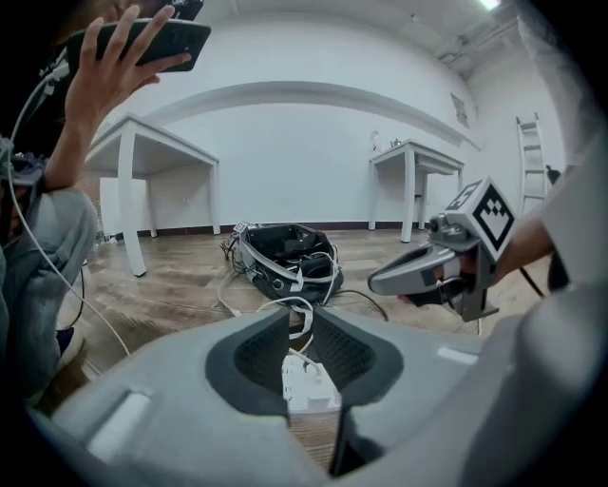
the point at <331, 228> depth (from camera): 1482 millimetres
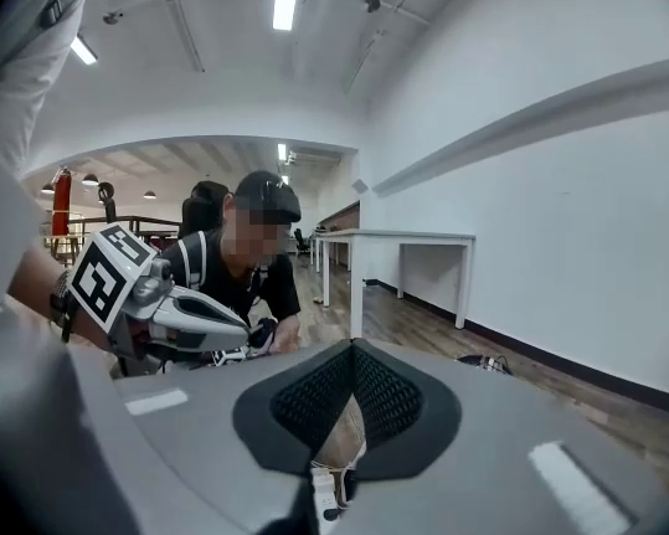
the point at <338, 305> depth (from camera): 2058 millimetres
